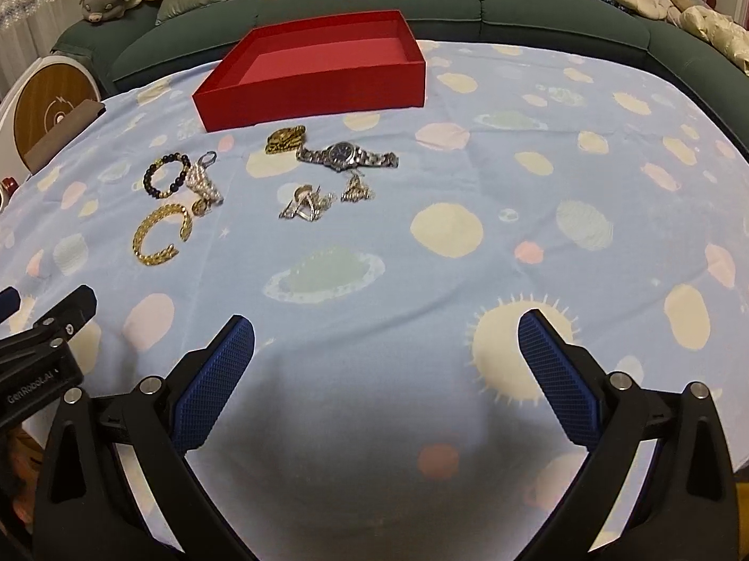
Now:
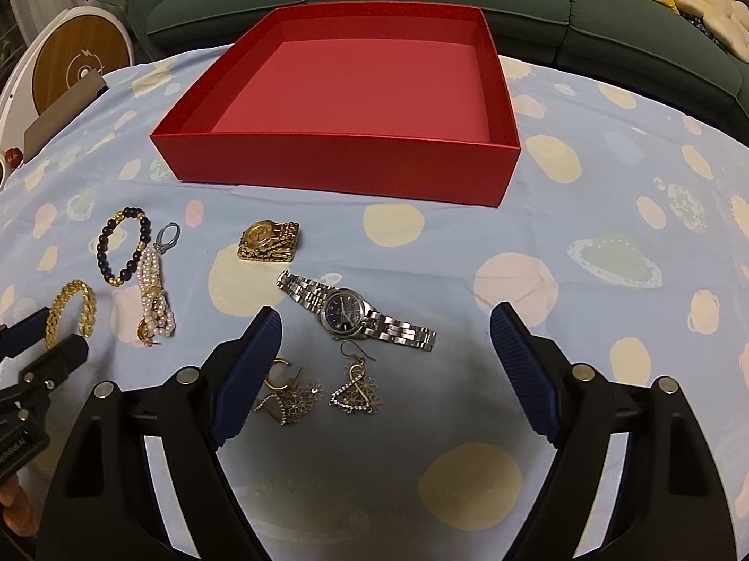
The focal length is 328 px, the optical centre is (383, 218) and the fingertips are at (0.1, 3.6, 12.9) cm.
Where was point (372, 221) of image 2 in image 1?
[348, 120]
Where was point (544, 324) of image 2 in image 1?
[465, 148]
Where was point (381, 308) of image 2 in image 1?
[363, 153]
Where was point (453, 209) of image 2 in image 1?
[396, 110]
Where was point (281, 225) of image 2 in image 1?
[293, 128]
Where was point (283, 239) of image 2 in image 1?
[297, 131]
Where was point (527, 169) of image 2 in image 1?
[439, 87]
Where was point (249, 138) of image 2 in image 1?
[267, 82]
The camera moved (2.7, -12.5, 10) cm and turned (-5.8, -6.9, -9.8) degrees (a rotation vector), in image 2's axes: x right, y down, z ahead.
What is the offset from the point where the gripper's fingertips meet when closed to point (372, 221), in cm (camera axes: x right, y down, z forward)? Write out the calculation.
Same point in image 1: (348, 120)
Lens distortion: small
Corrected for the turn = (348, 120) rotated by (5.8, 6.9, 9.8) degrees = (408, 82)
Disparity in y = 82 - 221 = -139 px
Pixels from centre = 82 - 218 = -136 px
Depth = (focal length * move down - pixels from centre * move ahead) / disparity = (328 * (-12.5) - (-136) * 10) / (-139) = (-4100 - (-1360)) / (-139) = -2740 / (-139) = 19.7 cm
Right of the camera = (x - centre x) * depth / focal length = (372 - 383) * 19.7 / 328 = -0.7 cm
Down from the camera = (y - centre y) * depth / focal length = (221 - 218) * 19.7 / 328 = 0.2 cm
From the fingertips = (right, down, depth) - fingertips = (-0.7, 0.2, 19.7) - (0.1, 3.6, 12.9) = (-0.8, -3.4, 6.8) cm
Is that point where the fingertips would close? no
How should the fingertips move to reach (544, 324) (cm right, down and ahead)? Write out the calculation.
Same point in image 1: (465, 148)
Lens distortion: too large to triangulate
Depth ≈ 14.9 cm
Right of the camera ≈ 8.3 cm
Down from the camera ≈ 5.5 cm
From the fingertips = (right, down, depth) - fingertips = (8.3, 5.5, 14.9) - (0.1, 3.6, 12.9) = (8.2, 1.9, 2.0) cm
Is that point where the fingertips would close? no
